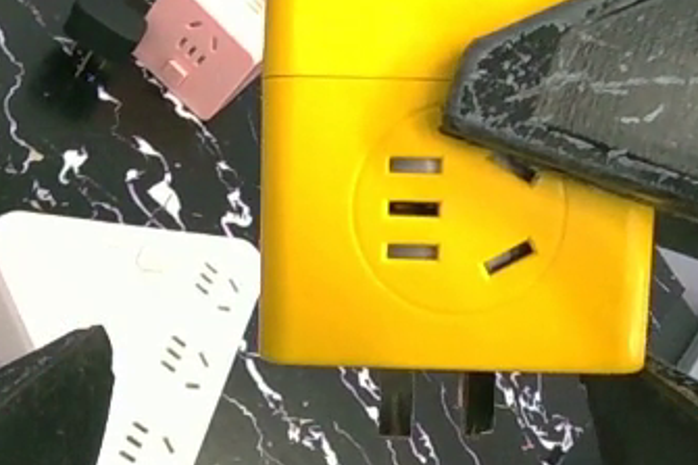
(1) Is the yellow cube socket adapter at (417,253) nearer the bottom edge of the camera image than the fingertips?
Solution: No
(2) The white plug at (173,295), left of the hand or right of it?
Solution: Left
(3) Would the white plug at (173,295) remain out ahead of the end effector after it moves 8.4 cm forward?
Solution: Yes
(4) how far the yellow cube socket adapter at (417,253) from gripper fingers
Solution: 1.5 in
